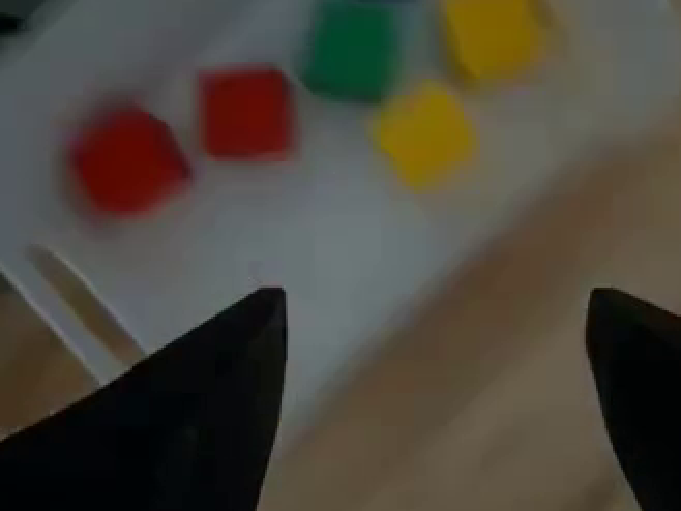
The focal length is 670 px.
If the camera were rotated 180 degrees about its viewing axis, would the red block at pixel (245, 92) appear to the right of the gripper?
Yes
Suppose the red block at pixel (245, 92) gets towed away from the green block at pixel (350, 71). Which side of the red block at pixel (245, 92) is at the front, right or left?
Left
